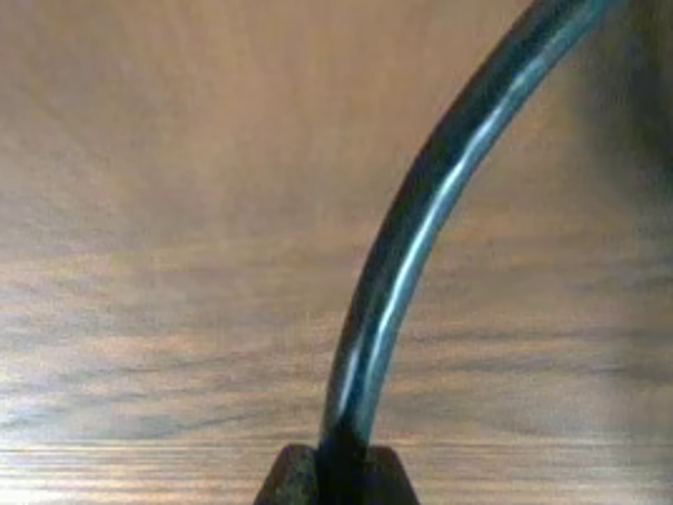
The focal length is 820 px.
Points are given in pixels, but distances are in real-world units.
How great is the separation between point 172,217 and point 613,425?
0.298 ft

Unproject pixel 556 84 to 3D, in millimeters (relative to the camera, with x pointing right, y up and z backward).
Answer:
(38, 29, -139)

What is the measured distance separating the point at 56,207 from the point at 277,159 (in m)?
0.042

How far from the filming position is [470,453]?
0.157 metres

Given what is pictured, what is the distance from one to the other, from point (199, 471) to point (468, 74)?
0.298ft

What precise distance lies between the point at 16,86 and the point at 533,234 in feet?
0.316

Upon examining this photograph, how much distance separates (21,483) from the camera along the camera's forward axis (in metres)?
0.164

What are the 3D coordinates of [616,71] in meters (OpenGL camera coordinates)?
(0.048, 0.031, -0.138)

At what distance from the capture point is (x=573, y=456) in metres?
0.156

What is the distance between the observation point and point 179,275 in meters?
0.152

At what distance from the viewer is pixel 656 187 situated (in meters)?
0.142

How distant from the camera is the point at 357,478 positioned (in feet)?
0.277

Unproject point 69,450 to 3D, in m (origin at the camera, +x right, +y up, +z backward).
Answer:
(-0.052, -0.038, -0.162)

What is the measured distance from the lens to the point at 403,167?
0.144 m

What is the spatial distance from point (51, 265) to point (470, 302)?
0.255ft

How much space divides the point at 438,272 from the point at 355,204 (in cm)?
2.0

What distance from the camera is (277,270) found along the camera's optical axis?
0.493 ft

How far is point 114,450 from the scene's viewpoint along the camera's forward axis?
0.529ft
